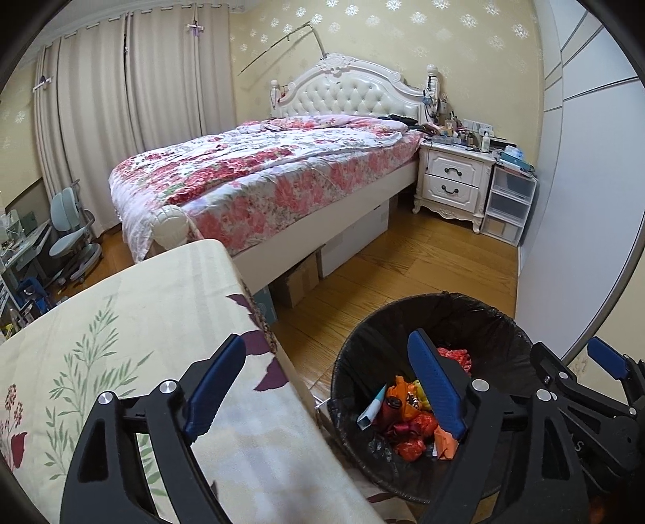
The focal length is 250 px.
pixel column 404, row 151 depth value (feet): 4.3
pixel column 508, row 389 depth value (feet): 0.8
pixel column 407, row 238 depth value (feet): 4.9
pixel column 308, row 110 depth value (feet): 7.1
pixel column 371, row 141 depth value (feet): 3.6
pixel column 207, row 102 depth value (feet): 7.3
